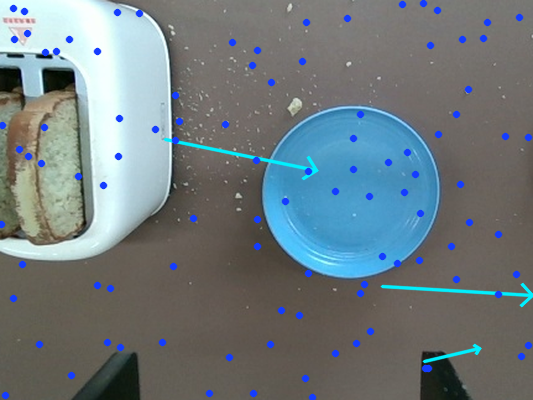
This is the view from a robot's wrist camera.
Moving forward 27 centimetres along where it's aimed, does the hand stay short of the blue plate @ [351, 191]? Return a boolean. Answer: True
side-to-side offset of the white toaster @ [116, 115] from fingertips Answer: Left by 14.7 centimetres
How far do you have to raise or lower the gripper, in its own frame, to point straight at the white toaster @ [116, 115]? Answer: Up by 9.5 centimetres
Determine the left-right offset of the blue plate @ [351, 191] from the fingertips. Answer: Right by 5.5 centimetres
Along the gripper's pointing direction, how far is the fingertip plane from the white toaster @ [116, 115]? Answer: 22.9 centimetres
